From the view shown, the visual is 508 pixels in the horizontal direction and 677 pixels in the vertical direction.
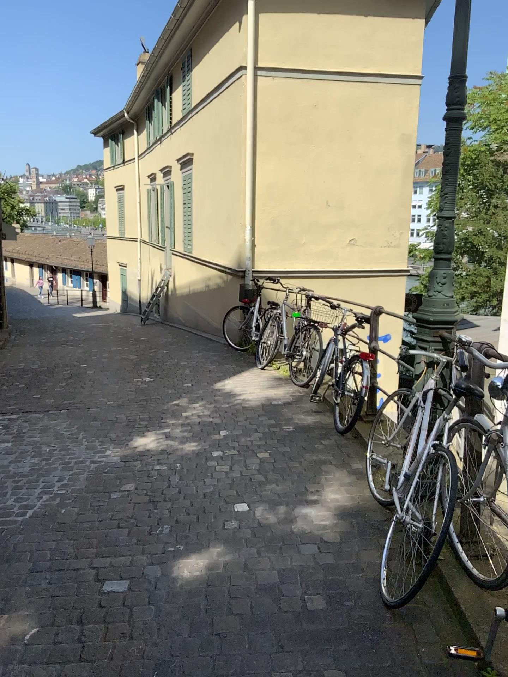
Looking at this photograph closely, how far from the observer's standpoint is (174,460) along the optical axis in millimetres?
3992

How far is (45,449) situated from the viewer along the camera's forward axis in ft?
14.1

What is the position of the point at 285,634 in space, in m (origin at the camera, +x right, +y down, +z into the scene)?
(0.11, 1.11, 2.12)

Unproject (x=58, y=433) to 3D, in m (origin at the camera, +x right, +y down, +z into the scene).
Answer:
(-1.62, 0.80, 4.67)

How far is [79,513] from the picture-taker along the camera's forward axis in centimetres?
318

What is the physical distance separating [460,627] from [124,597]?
1340mm

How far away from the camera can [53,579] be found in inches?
99.3

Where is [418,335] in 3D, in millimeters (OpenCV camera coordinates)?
(915, -4, 3186)

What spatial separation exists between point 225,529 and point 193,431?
5.86 feet

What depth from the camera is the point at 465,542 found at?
2.60 meters

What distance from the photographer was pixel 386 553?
8.07 feet

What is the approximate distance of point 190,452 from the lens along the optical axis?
416 centimetres

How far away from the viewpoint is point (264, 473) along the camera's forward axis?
3.72m

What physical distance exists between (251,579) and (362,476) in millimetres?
1409

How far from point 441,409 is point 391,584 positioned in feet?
2.76

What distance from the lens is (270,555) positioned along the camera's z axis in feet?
8.77

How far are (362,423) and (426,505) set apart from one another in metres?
2.42
